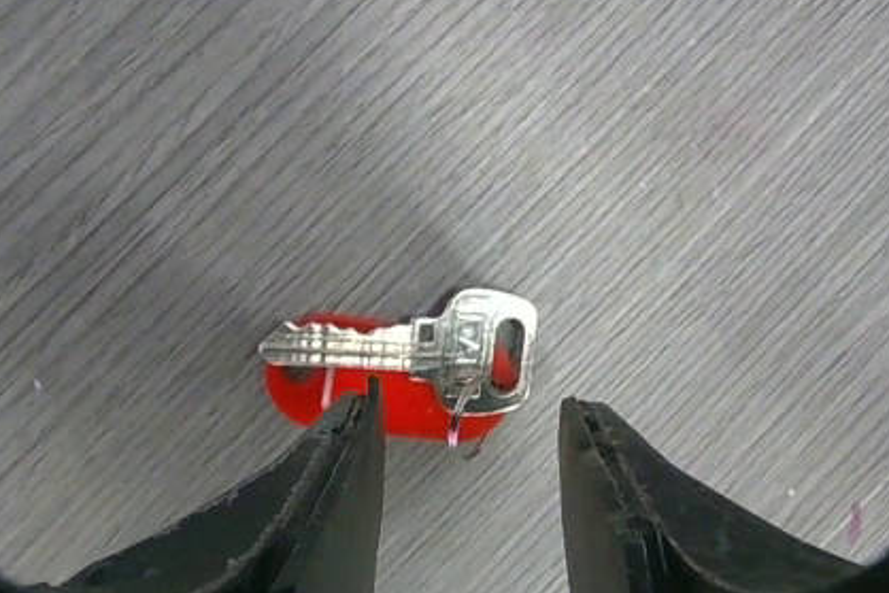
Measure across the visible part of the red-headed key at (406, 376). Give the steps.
Real size ≈ 5.1 cm
Opposite edges: (273, 398), (529, 356)
Apparent size = √((529 − 273)² + (398 − 356)²) = 259 px
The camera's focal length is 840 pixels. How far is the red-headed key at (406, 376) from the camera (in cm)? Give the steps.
Distance from the camera = focal length × real size / apparent size = 840 × 5.1 / 259 = 16.5 cm
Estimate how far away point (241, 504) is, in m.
0.094
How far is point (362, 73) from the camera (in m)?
0.151
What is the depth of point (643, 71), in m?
0.167
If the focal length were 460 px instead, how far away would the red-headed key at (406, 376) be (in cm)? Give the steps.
Distance from the camera = focal length × real size / apparent size = 460 × 5.1 / 259 = 9.1 cm
